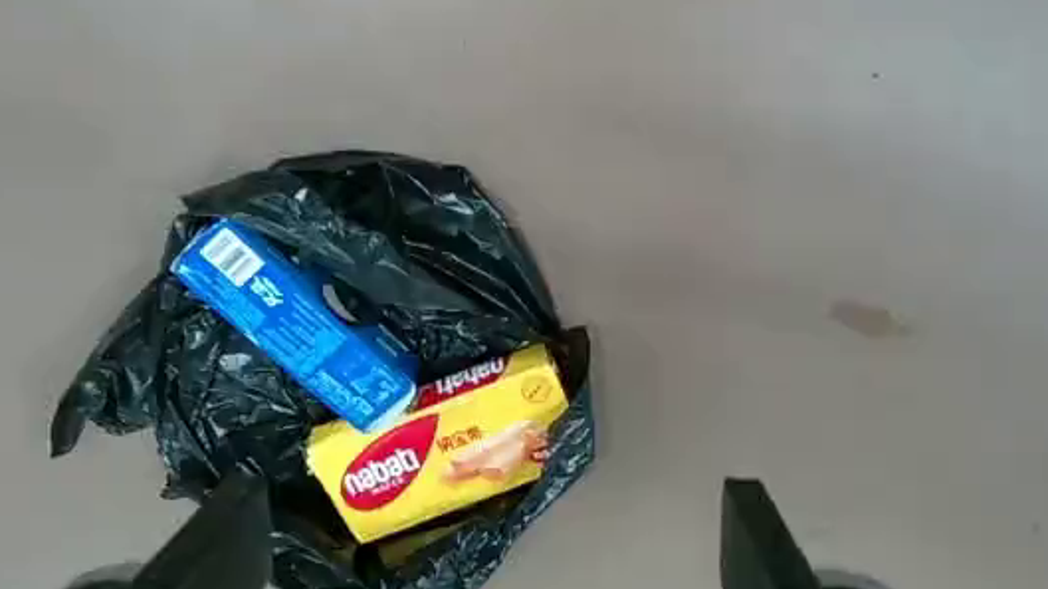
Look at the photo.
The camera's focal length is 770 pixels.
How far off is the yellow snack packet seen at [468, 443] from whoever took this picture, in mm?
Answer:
586 mm
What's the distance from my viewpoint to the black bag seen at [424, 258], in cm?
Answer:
53.8 cm
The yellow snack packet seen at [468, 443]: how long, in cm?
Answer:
19.8 cm
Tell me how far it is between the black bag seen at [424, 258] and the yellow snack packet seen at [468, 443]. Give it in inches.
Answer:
6.0 in
